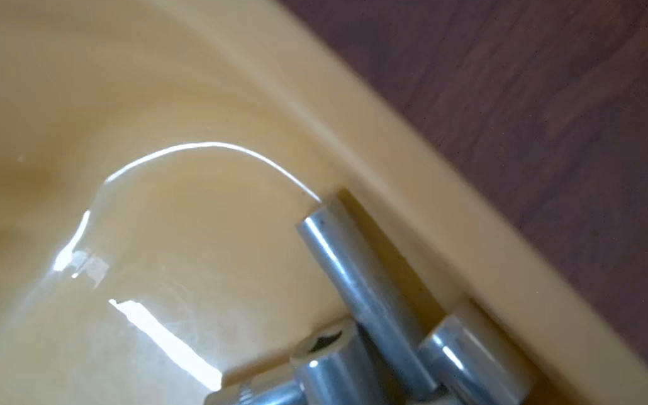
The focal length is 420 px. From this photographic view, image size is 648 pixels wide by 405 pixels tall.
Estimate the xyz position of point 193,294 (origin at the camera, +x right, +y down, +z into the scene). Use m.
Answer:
(-0.030, 0.021, 0.106)

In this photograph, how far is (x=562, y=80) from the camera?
93 mm

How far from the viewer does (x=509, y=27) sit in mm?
94

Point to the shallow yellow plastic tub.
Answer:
(480, 241)

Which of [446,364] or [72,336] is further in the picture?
[72,336]

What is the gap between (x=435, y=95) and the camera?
0.097m

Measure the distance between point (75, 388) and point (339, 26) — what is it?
0.339 feet

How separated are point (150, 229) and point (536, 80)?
0.312 ft

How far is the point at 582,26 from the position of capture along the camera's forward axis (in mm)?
92

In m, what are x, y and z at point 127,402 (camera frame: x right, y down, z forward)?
(-0.048, 0.047, 0.110)

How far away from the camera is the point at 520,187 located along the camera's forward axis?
9.6 centimetres

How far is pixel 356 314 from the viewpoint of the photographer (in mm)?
93

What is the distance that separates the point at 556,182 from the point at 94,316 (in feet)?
0.376

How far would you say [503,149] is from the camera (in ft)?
0.316

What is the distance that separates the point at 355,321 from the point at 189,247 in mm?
42

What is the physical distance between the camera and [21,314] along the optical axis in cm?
11.0

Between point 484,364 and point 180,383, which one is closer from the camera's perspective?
point 484,364
